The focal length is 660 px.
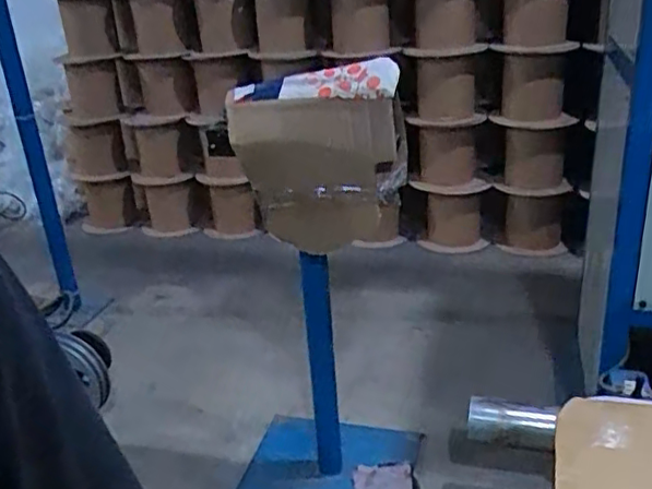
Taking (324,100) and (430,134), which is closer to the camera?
(324,100)

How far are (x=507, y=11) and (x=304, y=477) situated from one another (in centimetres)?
183.0

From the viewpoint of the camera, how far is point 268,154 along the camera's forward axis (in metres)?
1.31

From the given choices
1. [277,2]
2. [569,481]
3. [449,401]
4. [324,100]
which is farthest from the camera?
[277,2]

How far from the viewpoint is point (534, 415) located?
1.50m

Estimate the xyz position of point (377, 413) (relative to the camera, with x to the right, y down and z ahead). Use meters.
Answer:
(0.164, 0.541, 2.102)

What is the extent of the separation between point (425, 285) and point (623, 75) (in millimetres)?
1146

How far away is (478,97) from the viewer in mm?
2752

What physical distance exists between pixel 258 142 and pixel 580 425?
30.91 inches

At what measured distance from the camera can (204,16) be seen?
2657 mm

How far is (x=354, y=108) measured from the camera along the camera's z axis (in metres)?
1.25

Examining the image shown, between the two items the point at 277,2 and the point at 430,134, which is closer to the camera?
the point at 277,2

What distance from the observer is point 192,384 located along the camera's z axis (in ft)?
7.89

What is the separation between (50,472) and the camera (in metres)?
0.31

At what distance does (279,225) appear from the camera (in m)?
1.42

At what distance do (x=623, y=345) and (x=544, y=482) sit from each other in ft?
1.36

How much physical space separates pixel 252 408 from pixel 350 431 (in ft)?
1.59

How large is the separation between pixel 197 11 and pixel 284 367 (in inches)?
58.08

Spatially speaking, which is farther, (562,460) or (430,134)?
(430,134)

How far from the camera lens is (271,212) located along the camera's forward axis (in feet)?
4.60

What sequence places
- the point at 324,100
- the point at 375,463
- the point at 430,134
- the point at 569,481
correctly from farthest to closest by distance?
the point at 430,134
the point at 375,463
the point at 324,100
the point at 569,481

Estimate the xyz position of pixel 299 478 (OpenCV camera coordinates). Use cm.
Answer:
(-6.9, 61.7, 172.7)

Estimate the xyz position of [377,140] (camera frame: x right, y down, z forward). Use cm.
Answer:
(10.0, -20.3, 127.9)
